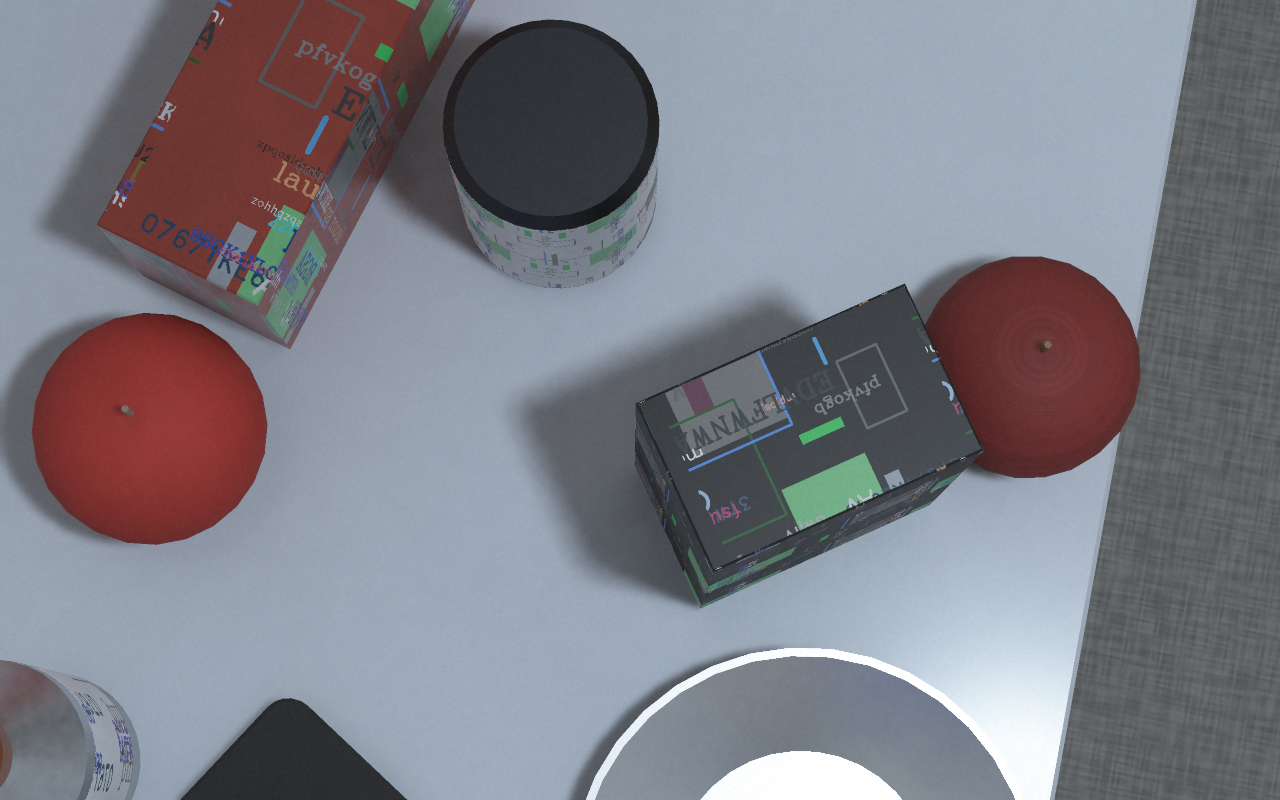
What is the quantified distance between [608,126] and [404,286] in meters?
0.14

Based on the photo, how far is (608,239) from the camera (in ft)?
3.10

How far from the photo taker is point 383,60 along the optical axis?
0.93 m

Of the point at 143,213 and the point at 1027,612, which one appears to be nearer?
the point at 143,213

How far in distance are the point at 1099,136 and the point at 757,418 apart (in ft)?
0.81

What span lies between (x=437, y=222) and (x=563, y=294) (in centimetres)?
5.5

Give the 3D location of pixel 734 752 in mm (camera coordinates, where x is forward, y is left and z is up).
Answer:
(977, -35, -129)

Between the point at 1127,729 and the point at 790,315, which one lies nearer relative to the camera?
the point at 790,315

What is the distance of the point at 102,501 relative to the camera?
932 mm

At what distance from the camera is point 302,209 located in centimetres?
92.1

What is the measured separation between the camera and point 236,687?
987mm

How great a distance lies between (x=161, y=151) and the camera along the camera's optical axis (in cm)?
92.4

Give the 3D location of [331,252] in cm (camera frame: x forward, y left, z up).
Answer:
(99.3, 11.5, 5.5)

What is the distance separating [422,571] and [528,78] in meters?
0.20

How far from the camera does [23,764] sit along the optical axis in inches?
34.00

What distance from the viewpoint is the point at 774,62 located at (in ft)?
3.36

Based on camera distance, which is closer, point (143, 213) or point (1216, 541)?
point (143, 213)
